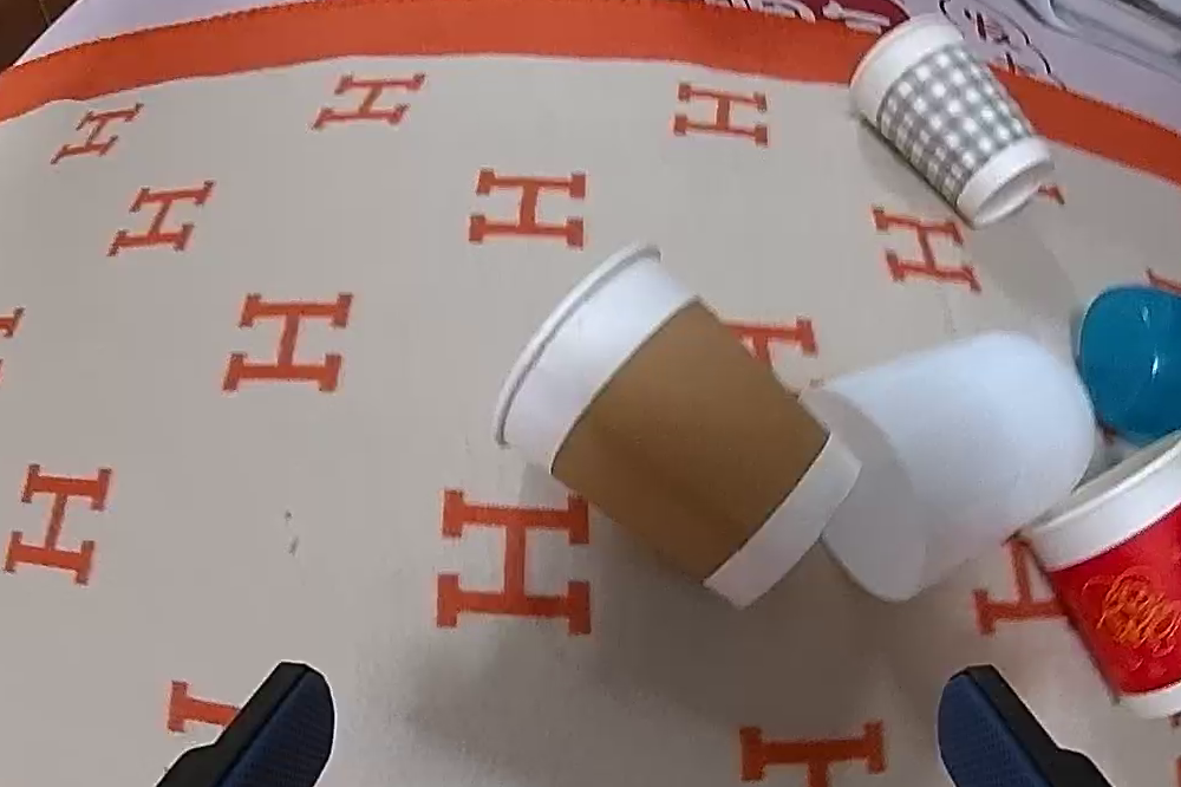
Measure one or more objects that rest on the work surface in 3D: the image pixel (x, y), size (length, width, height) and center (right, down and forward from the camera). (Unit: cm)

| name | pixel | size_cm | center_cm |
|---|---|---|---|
| brown paper cup | [633, 395] | [8.1, 5.1, 7.0] | [2.2, 1.9, 19.2] |

